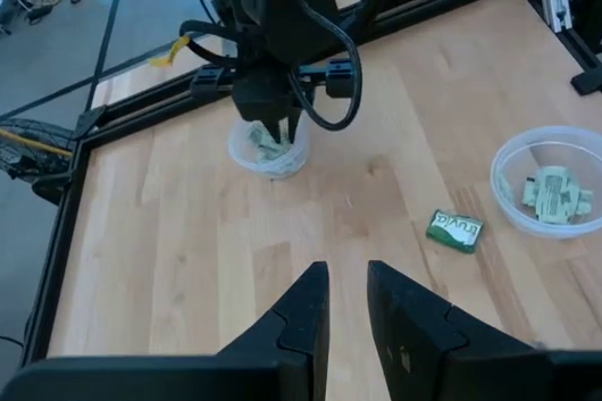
In which direction and by how much should the end effector translate sideways to align with the bowl at 538,155? -> 0.229 meters to the right
Which way should the end effector shift to line up with the green packet at 456,231, left or right? -> right
How far ahead of the fingertips, along the approach axis, is the green packet at 456,231? -> about 0.243 meters
